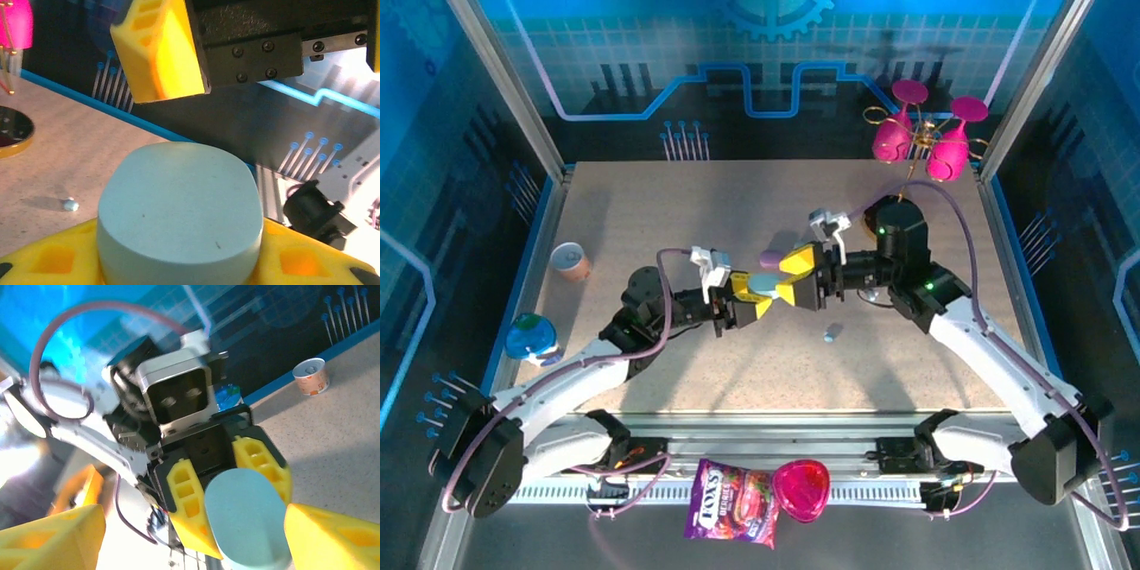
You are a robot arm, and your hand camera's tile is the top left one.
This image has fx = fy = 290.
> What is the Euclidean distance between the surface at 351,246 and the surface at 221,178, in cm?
Around 64.2 centimetres.
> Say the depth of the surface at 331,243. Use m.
About 0.386 metres from the camera.
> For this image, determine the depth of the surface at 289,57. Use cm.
The camera is 15.1 centimetres from the surface at 289,57.
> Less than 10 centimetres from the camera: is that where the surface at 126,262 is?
Yes
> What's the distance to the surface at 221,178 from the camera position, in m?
Depth: 0.085 metres.
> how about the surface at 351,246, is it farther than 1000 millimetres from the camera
No
